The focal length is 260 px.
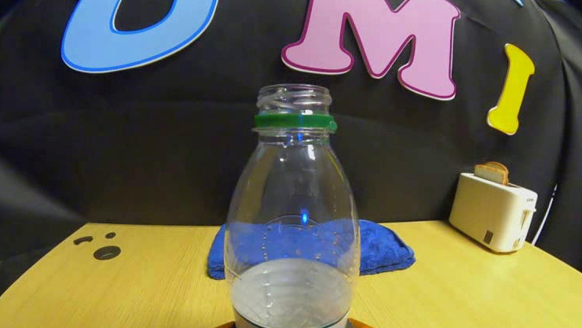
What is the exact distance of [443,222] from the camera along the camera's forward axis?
0.598 metres

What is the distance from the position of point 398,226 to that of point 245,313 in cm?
54.5

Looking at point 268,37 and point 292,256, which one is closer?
point 292,256

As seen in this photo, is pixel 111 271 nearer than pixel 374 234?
Yes

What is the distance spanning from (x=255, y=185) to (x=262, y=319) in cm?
6.3

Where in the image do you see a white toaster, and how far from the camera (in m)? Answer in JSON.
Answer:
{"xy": [492, 211], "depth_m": 0.439}

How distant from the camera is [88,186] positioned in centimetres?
40.5

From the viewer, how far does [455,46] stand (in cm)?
43.8

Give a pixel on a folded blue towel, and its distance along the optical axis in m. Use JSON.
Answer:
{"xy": [383, 245], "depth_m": 0.378}

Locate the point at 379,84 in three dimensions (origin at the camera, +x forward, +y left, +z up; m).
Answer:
(0.443, -0.163, 0.178)

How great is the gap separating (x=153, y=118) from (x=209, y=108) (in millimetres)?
102

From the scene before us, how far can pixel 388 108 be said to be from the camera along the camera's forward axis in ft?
1.520

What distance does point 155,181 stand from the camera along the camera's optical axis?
16.91 inches

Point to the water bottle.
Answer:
(293, 253)

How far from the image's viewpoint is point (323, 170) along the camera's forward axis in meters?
0.094

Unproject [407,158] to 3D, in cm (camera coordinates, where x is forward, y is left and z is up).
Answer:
(50.9, -24.7, 2.2)

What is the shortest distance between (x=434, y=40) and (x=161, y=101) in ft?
1.801

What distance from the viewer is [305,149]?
0.095 m

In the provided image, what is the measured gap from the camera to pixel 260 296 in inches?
3.44

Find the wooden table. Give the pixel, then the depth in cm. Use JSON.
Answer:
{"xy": [104, 307], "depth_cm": 19.6}

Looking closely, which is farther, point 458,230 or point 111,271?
point 458,230
